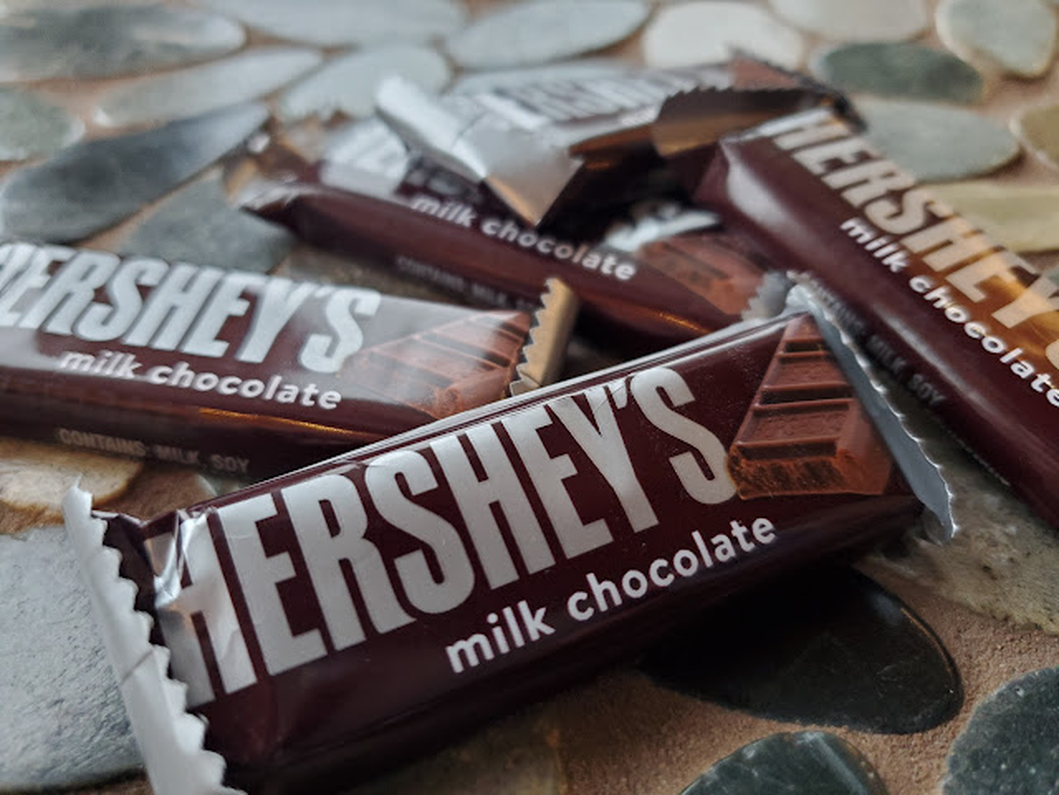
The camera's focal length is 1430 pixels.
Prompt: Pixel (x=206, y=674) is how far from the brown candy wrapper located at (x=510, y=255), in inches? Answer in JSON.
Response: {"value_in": 3.5}

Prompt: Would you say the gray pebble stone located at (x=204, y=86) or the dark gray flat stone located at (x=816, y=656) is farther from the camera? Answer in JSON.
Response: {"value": "gray pebble stone"}

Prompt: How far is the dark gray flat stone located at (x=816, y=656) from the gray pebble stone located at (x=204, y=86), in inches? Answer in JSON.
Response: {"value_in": 6.3}

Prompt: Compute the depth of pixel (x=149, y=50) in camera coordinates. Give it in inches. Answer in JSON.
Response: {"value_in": 10.8}

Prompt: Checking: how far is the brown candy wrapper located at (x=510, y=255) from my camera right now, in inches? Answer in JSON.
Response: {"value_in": 8.7}

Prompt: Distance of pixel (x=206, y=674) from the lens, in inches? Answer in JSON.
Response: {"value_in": 6.2}

